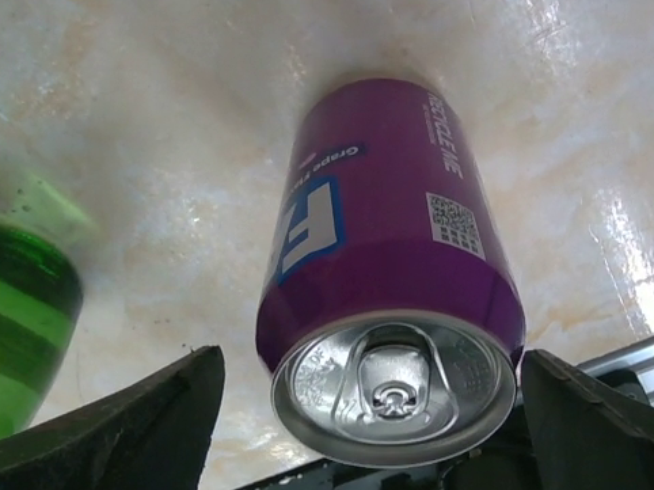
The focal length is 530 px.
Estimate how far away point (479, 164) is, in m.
0.210
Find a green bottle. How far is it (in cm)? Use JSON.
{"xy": [16, 289], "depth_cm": 20.2}
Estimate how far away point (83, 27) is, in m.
0.172
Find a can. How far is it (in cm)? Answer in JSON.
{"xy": [391, 319], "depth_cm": 10.6}
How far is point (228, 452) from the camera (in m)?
0.330
